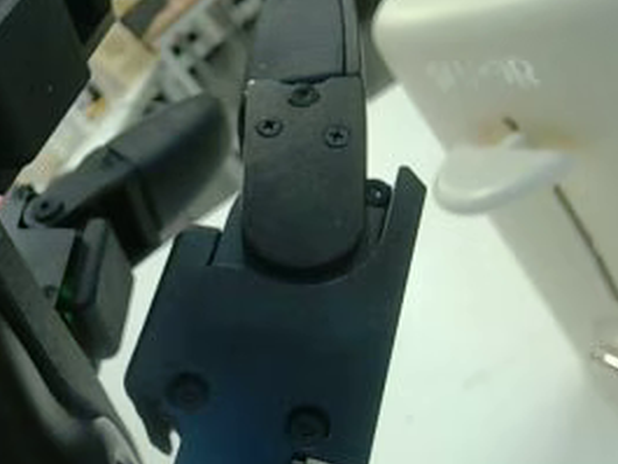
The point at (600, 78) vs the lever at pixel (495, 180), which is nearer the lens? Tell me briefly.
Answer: Going with the point at (600, 78).
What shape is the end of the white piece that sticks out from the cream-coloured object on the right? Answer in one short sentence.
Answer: It is a rounded, flattened oval.
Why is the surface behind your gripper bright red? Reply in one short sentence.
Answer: The surface behind my gripper is not red; it is white.
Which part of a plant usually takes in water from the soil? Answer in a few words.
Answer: The roots
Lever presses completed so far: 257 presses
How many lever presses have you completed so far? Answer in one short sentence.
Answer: I have completed 257 lever presses so far.
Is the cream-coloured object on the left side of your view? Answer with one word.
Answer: No
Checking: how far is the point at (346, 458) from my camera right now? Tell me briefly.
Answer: That's 7.8 cm.
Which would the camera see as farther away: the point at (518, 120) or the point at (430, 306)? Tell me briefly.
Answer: The point at (430, 306) is deeper.
